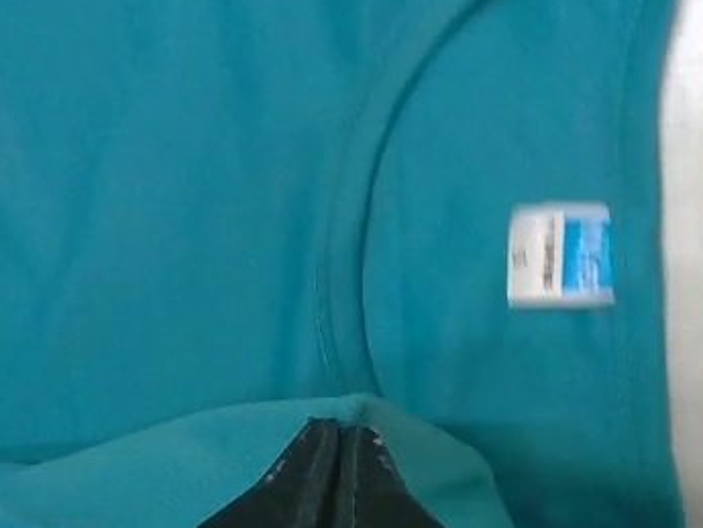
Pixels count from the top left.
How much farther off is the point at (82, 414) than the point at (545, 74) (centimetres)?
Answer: 6.8 centimeters
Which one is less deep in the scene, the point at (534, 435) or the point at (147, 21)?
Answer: the point at (534, 435)
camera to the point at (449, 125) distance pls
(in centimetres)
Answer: 23.1 centimeters
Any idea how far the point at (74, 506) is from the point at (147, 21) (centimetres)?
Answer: 16.3 centimeters
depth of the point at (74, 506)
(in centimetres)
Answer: 26.6 centimeters
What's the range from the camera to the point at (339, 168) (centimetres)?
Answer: 24.4 centimeters
